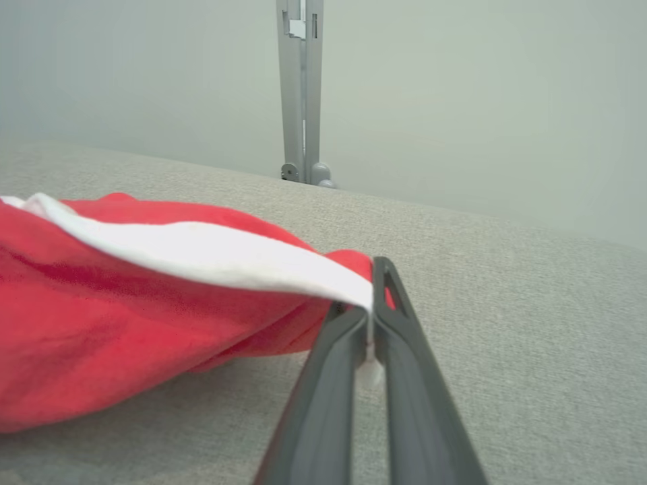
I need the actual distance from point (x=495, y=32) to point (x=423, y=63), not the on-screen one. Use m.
0.115m
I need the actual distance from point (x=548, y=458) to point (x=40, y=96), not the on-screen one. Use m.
1.047m
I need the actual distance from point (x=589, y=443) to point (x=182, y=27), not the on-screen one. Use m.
0.765m
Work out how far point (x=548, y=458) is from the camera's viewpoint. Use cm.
15.2cm
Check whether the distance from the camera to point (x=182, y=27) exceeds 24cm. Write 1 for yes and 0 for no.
1
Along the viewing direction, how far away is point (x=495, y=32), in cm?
48.3cm
